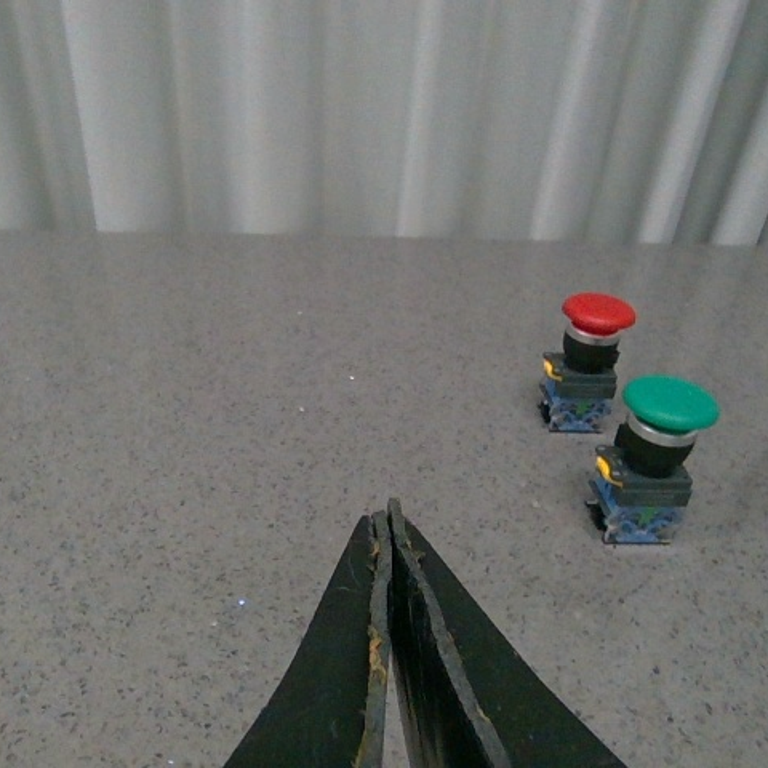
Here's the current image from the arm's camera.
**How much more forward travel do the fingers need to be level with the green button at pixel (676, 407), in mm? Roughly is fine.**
153 millimetres

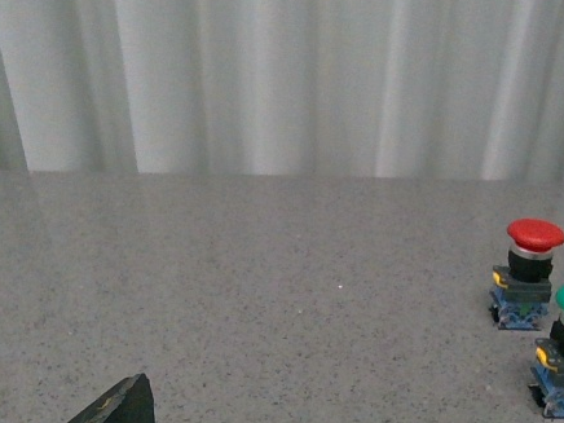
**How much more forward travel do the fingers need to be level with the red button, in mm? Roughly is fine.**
238 millimetres

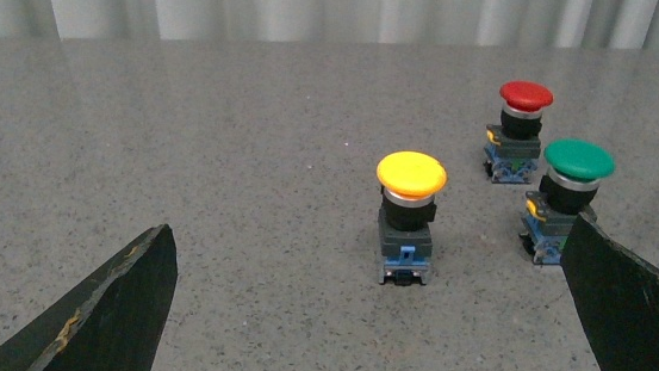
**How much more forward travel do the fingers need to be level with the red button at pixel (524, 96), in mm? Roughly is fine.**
241 millimetres

